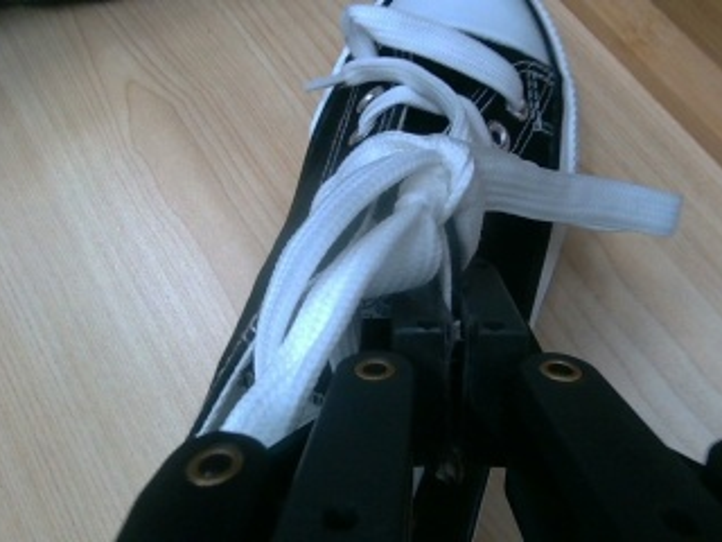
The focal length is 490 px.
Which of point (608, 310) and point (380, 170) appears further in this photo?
point (608, 310)

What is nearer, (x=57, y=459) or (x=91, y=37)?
(x=57, y=459)

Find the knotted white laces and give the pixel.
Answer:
(409, 190)

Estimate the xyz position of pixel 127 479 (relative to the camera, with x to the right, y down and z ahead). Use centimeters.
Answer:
(-8.1, 7.2, 17.4)

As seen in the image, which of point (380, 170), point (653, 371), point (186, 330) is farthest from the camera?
point (186, 330)

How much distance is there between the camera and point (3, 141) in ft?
0.71

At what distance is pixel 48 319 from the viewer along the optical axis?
19.3 cm

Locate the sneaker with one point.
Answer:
[454, 68]

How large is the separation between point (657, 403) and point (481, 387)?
4.61 inches

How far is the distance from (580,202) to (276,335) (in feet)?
0.25

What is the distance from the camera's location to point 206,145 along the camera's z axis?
0.669 feet

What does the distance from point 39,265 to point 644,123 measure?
0.24 m

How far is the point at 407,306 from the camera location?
0.293 feet

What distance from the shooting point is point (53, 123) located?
0.21m

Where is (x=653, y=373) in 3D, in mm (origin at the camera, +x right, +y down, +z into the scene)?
(100, 35, 162)

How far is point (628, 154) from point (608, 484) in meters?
0.17

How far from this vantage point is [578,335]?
16.8 centimetres

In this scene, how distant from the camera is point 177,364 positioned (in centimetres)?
18.2

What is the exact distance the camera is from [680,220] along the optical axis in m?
0.17
